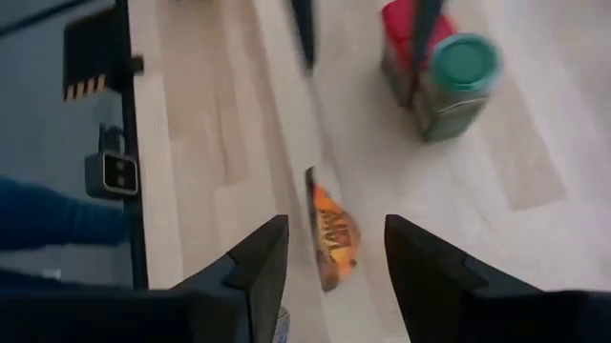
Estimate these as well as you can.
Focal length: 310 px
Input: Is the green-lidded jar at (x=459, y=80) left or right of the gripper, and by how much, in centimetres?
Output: right by 9.0
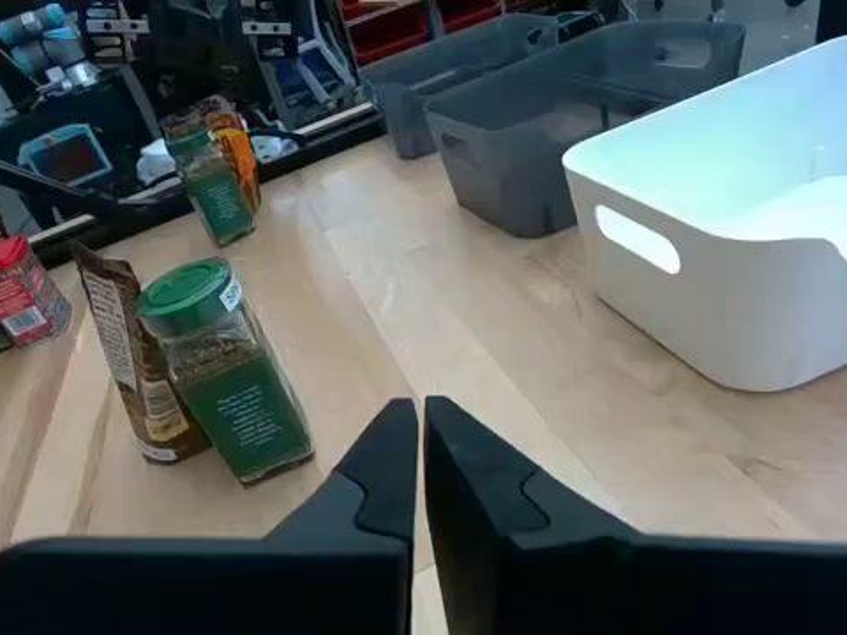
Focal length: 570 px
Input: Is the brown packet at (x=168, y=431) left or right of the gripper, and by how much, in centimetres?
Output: left by 11.5
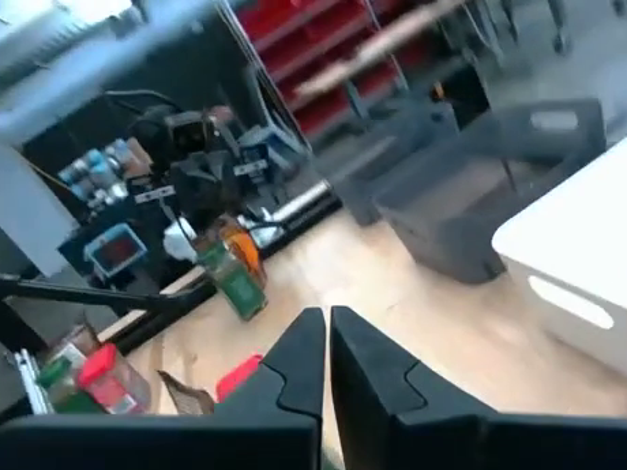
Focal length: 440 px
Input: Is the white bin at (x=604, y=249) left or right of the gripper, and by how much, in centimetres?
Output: right by 23.7
